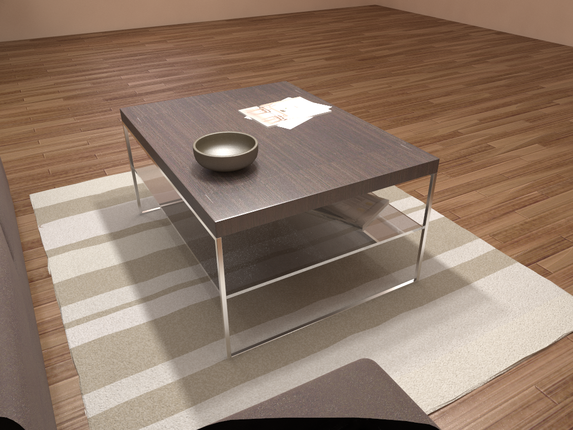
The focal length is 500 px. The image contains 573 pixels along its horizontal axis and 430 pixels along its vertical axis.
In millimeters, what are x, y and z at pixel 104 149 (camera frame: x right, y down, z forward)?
(-1180, -427, 3224)

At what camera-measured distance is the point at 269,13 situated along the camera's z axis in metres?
7.50

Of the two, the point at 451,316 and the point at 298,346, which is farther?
the point at 451,316

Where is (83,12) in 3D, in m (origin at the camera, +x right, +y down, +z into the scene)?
(-2.56, -2.56, 6.27)

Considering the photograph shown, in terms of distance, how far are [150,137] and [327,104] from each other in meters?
0.81

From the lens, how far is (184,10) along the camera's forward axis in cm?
687

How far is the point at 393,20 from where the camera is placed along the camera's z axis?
7.07 metres

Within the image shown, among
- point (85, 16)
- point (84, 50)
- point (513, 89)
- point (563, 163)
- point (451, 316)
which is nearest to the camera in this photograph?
point (451, 316)

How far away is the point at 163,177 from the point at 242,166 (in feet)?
2.56

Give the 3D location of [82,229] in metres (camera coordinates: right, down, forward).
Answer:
(-0.98, 0.07, 2.39)

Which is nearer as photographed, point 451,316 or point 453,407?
point 453,407

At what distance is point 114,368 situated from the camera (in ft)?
5.45

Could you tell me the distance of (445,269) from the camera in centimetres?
211

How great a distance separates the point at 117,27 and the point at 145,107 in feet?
16.4

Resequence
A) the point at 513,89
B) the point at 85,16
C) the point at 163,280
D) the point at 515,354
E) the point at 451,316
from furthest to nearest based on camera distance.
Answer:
the point at 85,16 → the point at 513,89 → the point at 163,280 → the point at 451,316 → the point at 515,354

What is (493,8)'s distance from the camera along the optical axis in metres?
6.43

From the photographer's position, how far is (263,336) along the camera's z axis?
178cm

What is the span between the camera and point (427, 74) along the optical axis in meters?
4.70

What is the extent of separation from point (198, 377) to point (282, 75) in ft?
11.8

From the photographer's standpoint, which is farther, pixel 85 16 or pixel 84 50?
pixel 85 16

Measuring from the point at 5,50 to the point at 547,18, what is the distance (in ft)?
20.5

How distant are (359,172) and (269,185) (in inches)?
12.3

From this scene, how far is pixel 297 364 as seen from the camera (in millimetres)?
1672
